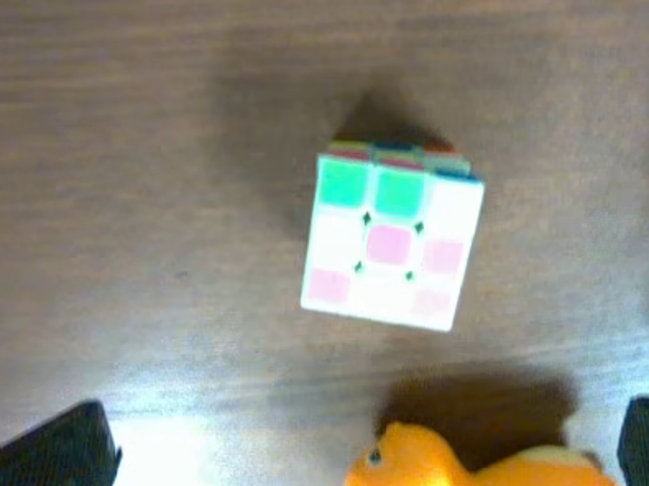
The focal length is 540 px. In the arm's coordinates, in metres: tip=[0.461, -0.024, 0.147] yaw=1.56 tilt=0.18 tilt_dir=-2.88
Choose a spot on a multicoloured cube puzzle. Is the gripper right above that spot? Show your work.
Multicoloured cube puzzle: pixel (398, 189)
Going straight down, the gripper lands at: (386, 258)
Gap right in the image ≈ 0.004 m
Gap up in the image ≈ 0.025 m
Image right, in the arm's axes = (cos(yaw), sin(yaw)) = (cos(1.56), sin(1.56)) = (0.011, 1.000)
Image up, in the arm's axes = (-sin(yaw), cos(yaw)) = (-1.000, 0.011)
Move = gap right * image right + gap up * image up = 0.004 * (0.011, 1.000) + 0.025 * (-1.000, 0.011) = (-0.025, 0.004) m
New position = tip + move = (0.461, -0.024) + (-0.025, 0.004) = (0.436, -0.020) m
Length of the move = sqrt((-0.025)^2 + 0.004^2) = 0.025 m
Lined up (within 0.02 m)? 0.025 >= 0.02, so no
